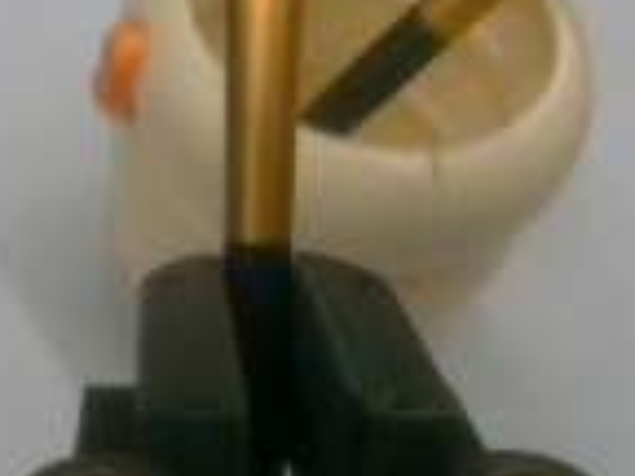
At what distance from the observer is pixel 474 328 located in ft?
0.952

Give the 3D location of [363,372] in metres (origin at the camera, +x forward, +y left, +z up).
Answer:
(0.081, -0.004, -0.011)

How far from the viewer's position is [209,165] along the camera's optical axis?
18.9cm

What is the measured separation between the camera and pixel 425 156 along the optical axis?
0.186m

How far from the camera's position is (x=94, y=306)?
0.264m

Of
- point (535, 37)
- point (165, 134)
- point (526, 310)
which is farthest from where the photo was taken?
point (526, 310)

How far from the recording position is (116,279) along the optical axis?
0.270m

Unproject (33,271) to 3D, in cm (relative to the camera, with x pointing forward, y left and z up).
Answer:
(26.6, 8.1, -0.9)

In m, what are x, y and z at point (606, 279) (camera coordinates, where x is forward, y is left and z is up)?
(0.311, -0.087, -0.013)

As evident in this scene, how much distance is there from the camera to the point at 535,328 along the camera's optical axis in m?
0.296

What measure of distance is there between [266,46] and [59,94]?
0.227 m

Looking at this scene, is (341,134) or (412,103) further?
(412,103)

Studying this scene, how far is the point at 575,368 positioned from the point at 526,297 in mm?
25

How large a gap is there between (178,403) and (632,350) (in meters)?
0.248

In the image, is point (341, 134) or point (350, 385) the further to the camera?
point (341, 134)

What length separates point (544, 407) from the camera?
0.281m

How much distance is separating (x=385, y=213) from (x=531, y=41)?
6.6 cm

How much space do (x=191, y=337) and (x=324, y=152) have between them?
101mm

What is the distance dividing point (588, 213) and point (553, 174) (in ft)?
0.423

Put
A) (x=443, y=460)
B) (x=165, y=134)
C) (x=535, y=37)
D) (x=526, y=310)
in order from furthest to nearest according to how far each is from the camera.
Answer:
(x=526, y=310) → (x=535, y=37) → (x=165, y=134) → (x=443, y=460)

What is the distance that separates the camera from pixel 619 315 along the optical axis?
1.002ft

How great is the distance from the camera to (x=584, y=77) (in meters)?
0.212

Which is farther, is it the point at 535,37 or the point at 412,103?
the point at 412,103
